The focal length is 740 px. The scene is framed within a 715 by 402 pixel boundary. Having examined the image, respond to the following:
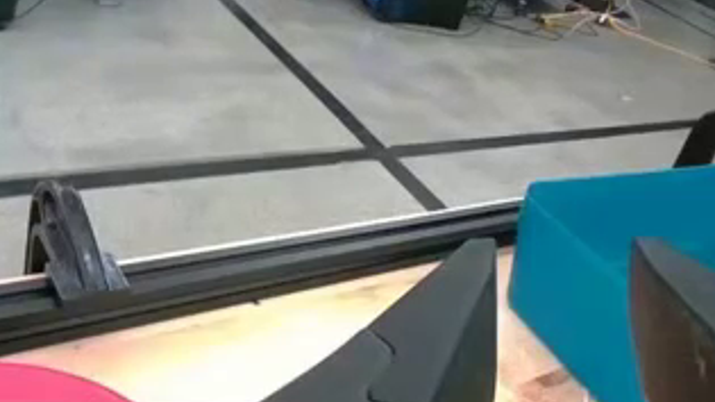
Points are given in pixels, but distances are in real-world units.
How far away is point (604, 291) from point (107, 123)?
1935 mm

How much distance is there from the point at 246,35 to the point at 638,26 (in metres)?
2.569

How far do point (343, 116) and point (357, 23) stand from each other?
0.910m

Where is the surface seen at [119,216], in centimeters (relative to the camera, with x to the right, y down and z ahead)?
(-51.4, 3.0, 177.4)

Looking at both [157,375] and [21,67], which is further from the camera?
[21,67]

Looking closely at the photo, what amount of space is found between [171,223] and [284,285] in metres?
1.447

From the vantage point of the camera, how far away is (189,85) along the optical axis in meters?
2.385

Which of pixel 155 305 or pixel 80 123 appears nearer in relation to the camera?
pixel 155 305

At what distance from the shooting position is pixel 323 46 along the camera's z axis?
2.875m

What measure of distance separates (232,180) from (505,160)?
34.81 inches

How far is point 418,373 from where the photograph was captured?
0.068m

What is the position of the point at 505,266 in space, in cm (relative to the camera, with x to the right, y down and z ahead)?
(8.7, 3.9, 42.8)

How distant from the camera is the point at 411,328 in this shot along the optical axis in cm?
7.7

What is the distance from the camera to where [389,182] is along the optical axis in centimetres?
212.8

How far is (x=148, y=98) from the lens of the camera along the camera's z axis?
2.261 meters

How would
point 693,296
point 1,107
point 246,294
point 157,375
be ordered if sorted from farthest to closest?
point 1,107, point 246,294, point 157,375, point 693,296

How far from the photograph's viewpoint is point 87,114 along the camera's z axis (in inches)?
83.61

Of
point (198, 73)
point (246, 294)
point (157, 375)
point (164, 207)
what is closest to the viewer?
point (157, 375)

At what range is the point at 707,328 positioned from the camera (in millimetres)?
71

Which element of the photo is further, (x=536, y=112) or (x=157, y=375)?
(x=536, y=112)

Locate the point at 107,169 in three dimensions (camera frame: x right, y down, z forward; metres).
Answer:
(-0.586, -0.082, 1.921)

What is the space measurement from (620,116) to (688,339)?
308.3cm

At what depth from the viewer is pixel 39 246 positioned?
35.9cm
